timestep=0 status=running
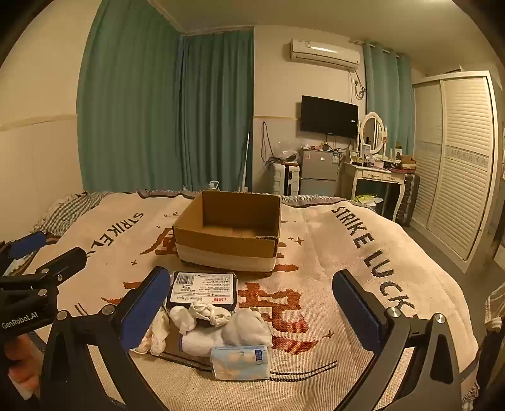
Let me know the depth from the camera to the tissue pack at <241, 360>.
The camera is 0.189 m from the tissue pack at <241, 360>.

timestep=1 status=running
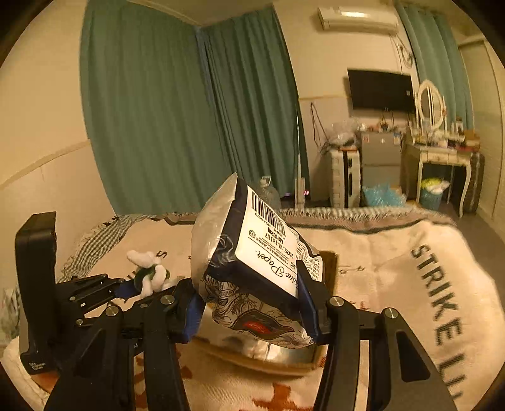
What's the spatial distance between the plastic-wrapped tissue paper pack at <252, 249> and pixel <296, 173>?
About 2.056 m, straight-line.

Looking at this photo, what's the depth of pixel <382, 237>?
It's about 0.408 m away.

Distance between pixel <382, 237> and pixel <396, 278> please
About 0.154 m.

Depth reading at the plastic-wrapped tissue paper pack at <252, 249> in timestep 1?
Estimated at 0.089 m.

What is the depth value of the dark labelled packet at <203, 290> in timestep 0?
Approximately 0.285 m.

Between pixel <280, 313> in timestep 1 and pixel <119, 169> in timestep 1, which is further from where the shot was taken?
Pixel <119, 169> in timestep 1 is the farther one.

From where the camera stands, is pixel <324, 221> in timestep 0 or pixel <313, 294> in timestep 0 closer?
Pixel <313, 294> in timestep 0 is in front.

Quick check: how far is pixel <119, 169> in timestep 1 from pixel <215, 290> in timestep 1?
About 1.197 m.

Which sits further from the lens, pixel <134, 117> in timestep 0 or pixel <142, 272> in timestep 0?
That's pixel <134, 117> in timestep 0.

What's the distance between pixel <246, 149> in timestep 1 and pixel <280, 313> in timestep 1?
2.190 m or so.

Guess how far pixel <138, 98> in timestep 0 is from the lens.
1.238 m, roughly.

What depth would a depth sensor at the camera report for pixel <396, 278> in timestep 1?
The camera is 0.277 m from pixel <396, 278> in timestep 1.

